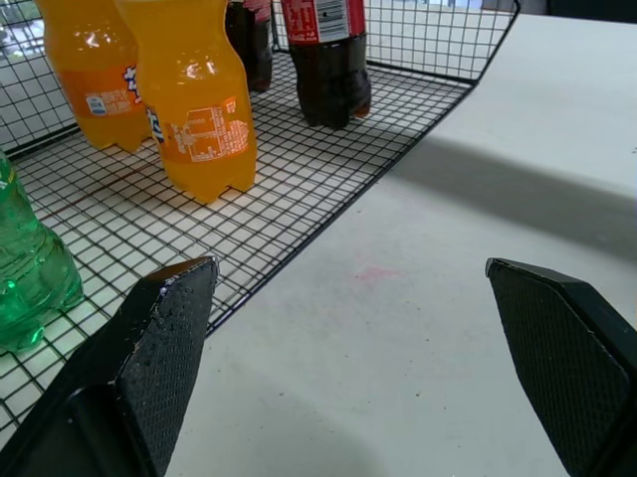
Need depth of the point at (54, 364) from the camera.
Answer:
177 millimetres
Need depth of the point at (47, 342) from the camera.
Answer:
186 millimetres
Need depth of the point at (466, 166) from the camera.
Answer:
275 millimetres
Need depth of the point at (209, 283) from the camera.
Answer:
97 millimetres
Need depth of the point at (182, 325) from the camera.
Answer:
79 millimetres
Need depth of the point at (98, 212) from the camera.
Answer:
259 millimetres
